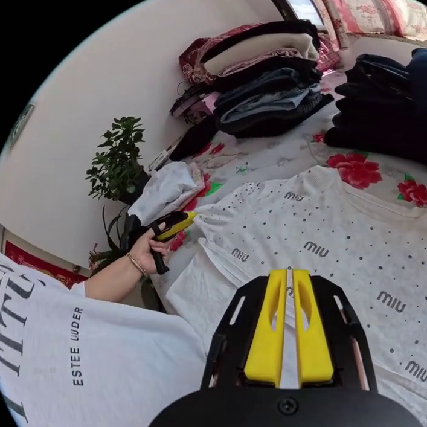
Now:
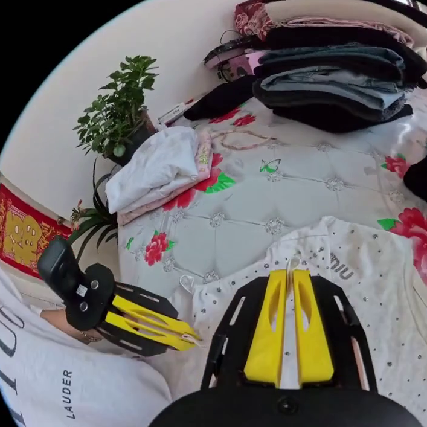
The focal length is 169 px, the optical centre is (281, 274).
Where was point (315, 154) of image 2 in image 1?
[268, 152]
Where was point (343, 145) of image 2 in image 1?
[284, 140]
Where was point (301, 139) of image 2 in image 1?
[257, 147]
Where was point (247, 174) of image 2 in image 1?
[229, 177]
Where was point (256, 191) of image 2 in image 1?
[237, 183]
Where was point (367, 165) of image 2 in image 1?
[301, 145]
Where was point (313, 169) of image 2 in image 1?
[268, 160]
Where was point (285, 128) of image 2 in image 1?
[246, 144]
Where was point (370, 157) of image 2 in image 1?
[303, 139]
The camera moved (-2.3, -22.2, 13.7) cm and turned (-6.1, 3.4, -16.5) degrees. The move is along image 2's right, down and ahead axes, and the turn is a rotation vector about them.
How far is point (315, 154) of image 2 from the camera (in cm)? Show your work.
In image 1: (268, 152)
Lens distortion: too large to triangulate
Depth by eye: about 36.1 cm
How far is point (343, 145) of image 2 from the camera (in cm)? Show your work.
In image 1: (284, 140)
Lens distortion: too large to triangulate
Depth by eye: about 36.1 cm
